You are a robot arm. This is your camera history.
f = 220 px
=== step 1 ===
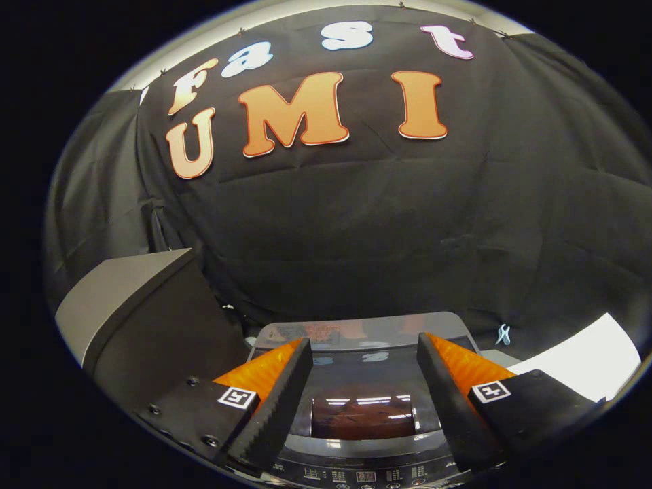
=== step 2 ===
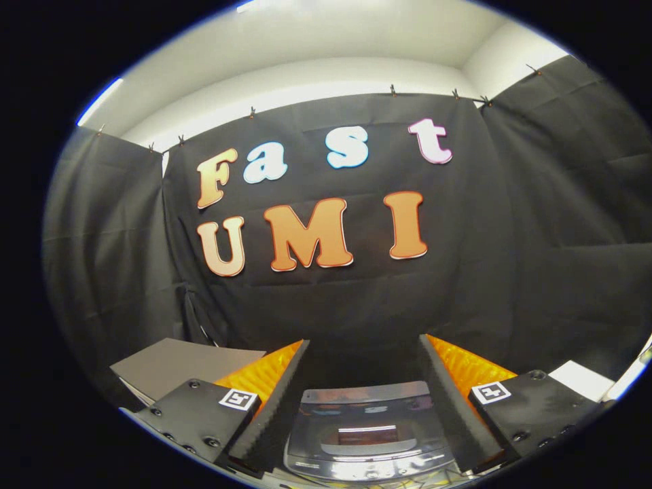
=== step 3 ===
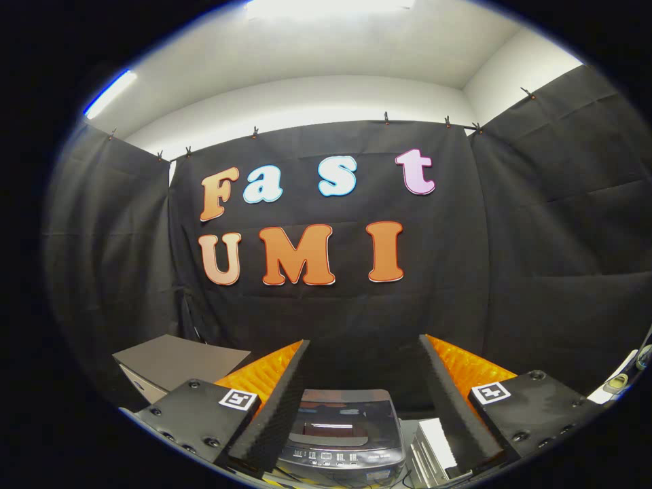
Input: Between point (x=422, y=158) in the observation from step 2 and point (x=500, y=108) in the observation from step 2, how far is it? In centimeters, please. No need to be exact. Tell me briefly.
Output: Straight line: 67 centimeters.
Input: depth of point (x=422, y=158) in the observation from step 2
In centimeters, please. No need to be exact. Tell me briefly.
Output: About 83 centimeters from the camera.
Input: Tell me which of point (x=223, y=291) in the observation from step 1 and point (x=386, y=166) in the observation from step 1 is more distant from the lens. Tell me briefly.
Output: I think point (x=223, y=291) in the observation from step 1.
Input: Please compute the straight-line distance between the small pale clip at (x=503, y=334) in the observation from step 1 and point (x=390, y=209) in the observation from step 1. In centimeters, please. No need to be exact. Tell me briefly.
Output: About 108 centimeters, straight-line.
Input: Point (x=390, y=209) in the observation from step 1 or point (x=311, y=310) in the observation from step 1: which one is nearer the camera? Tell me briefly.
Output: The closer one is point (x=390, y=209) in the observation from step 1.
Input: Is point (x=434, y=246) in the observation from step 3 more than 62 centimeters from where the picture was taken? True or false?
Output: True
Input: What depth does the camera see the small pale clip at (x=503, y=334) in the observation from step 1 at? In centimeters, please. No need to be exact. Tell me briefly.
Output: 83 centimeters, roughly.
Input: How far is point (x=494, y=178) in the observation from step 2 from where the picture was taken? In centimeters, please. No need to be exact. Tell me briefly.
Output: Depth: 75 centimeters.
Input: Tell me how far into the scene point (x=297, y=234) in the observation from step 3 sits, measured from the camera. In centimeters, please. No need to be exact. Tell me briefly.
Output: 104 centimeters, roughly.
